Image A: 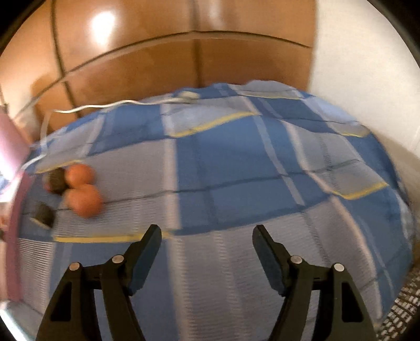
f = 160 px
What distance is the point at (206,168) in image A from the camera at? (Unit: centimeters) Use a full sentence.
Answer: Judging by eye, the point at (206,168) in image A is 19.4 cm from the camera.
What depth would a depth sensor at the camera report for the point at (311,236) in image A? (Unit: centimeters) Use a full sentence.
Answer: In camera coordinates, the point at (311,236) in image A has a depth of 12.8 cm.
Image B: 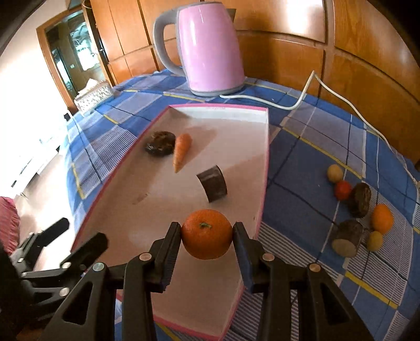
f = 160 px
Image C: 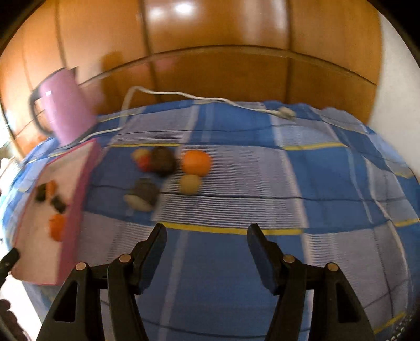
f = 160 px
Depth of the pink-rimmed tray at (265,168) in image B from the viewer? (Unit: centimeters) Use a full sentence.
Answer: The depth of the pink-rimmed tray at (265,168) in image B is 16.0 cm.
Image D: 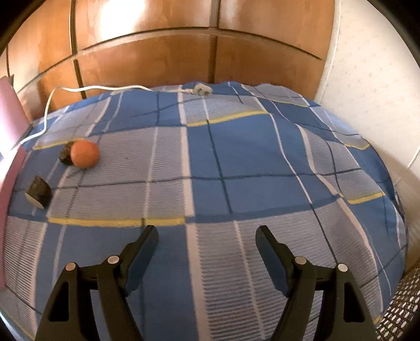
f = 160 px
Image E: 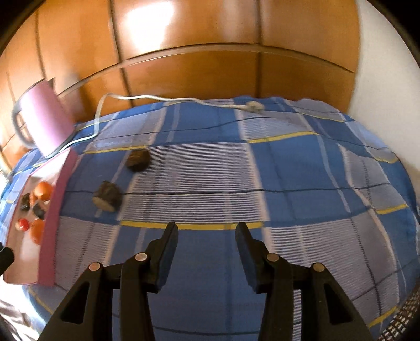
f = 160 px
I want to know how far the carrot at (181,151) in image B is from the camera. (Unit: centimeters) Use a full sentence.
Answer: The scene depth at the carrot at (181,151) in image B is 21.8 cm.
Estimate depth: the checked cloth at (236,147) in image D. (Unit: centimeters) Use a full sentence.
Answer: From the lens, the checked cloth at (236,147) in image D is about 20.5 cm away.
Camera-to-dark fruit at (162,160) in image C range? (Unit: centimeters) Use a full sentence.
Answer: The estimated depth of the dark fruit at (162,160) in image C from the camera is 21.6 cm.
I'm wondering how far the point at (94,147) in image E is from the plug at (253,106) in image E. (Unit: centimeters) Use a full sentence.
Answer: The direct distance between the plug at (253,106) in image E and the point at (94,147) in image E works out to 37.2 cm.
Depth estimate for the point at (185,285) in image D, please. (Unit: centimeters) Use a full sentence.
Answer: The camera sees the point at (185,285) in image D at a depth of 9.9 cm.
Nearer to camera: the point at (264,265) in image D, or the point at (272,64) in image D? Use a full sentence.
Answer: Comparing the point at (264,265) in image D and the point at (272,64) in image D, the smaller distance from the camera belongs to the point at (264,265) in image D.
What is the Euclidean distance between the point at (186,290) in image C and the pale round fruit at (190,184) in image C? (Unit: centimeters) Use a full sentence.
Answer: The point at (186,290) in image C and the pale round fruit at (190,184) in image C sit about 12.0 cm from each other.
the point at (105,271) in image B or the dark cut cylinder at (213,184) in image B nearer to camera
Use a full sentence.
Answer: Weighing the point at (105,271) in image B against the dark cut cylinder at (213,184) in image B for camera distance, the nearer is the point at (105,271) in image B.
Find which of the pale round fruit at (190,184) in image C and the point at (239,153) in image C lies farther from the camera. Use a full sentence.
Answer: Comparing the pale round fruit at (190,184) in image C with the point at (239,153) in image C, the object at greater depth is the point at (239,153) in image C.
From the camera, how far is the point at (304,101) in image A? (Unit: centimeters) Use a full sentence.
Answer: Looking through the camera, the point at (304,101) in image A is about 32.1 cm away.
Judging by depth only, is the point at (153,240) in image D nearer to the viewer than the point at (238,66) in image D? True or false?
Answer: True.
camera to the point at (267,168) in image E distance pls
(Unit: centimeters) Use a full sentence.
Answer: The point at (267,168) in image E lies at roughly 21.9 cm from the camera.
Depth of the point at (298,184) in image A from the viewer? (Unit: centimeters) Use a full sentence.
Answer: The camera is separated from the point at (298,184) in image A by 17.0 cm.
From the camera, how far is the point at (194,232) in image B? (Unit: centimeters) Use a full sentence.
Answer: Judging by eye, the point at (194,232) in image B is 10.5 cm from the camera.
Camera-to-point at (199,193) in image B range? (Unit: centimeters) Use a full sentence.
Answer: The scene depth at the point at (199,193) in image B is 18.7 cm.
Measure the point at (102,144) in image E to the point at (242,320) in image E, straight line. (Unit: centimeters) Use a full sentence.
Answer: Measured point to point, the point at (102,144) in image E and the point at (242,320) in image E are 39.2 cm apart.
